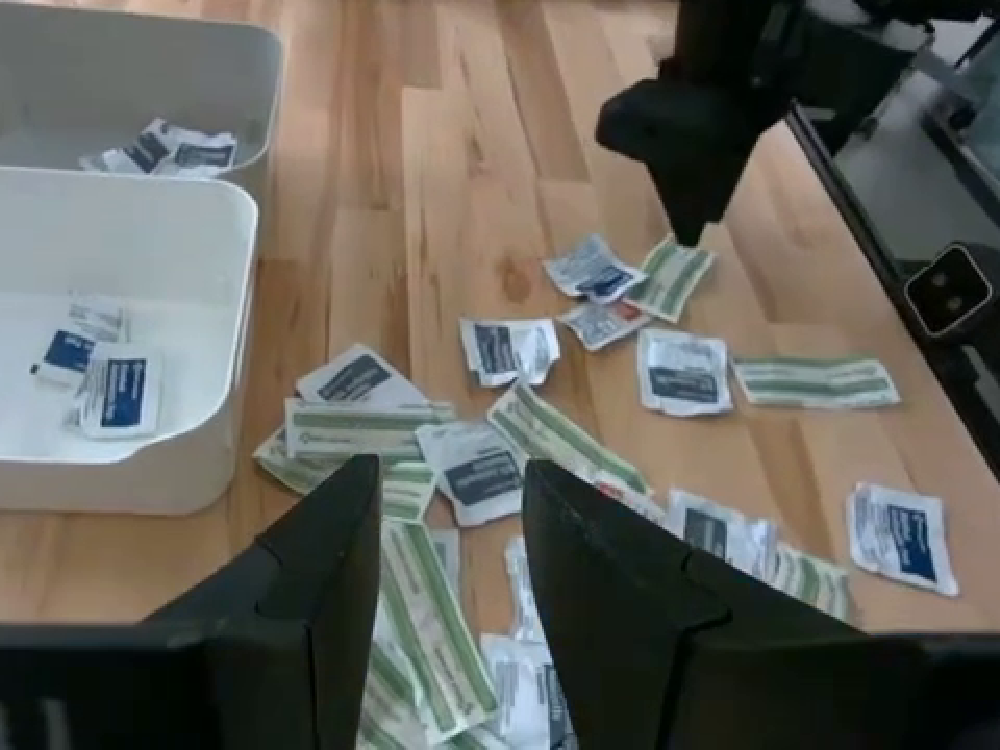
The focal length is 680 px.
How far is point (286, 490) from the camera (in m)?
0.310
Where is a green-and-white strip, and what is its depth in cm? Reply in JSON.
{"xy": [676, 263], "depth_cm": 42.4}
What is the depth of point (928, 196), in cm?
197.1
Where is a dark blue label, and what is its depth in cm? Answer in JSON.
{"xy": [907, 519], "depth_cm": 33.4}
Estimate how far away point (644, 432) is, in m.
0.349
